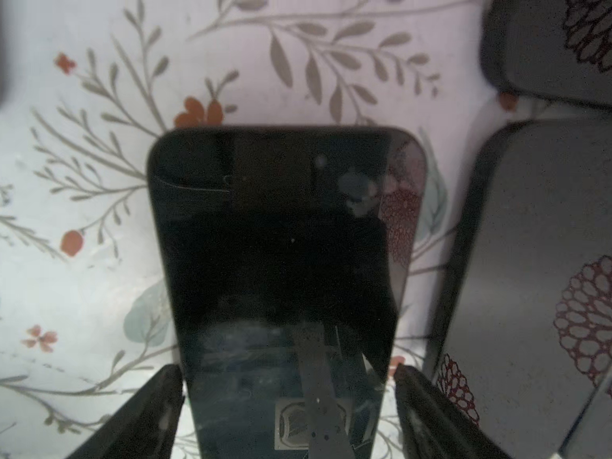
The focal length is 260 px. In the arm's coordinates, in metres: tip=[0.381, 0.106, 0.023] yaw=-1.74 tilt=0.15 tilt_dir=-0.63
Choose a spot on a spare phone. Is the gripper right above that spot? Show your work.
Spare phone: pixel (284, 268)
Where the gripper would land: (287, 380)
Error right in the image ≈ -0.001 m
Error up in the image ≈ 0.045 m
Image right, in the arm's axes = (cos(yaw), sin(yaw)) = (cos(-1.74), sin(-1.74)) = (-0.168, -0.986)
Image up, in the arm's axes = (-sin(yaw), cos(yaw)) = (0.986, -0.168)
Move = error right · image right + error up · image up = -0.001 · (-0.168, -0.986) + 0.045 · (0.986, -0.168) = (0.045, -0.007) m
Target = tip + move = (0.381, 0.106) + (0.045, -0.007) = (0.426, 0.099) m
Distance to move = √(0.045² + (-0.007)²) = 0.046 m
Lined up (within 0.02 m)? 0.046 ≥ 0.02, so no
